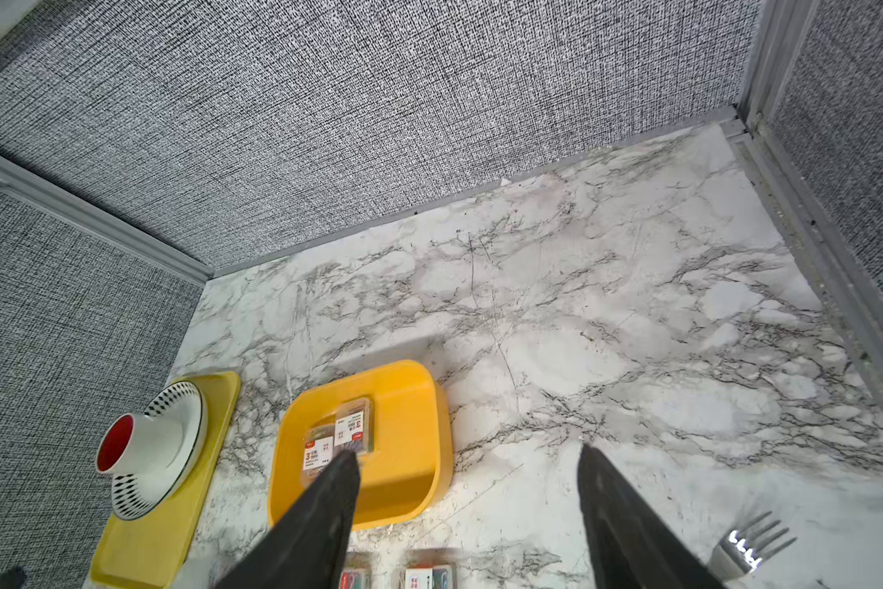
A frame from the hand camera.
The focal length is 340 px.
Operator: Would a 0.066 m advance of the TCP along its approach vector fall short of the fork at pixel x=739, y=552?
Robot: Yes.
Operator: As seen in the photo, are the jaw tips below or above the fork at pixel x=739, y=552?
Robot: Above.
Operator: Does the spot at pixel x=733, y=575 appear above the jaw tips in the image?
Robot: No.
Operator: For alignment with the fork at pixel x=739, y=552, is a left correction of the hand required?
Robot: No.
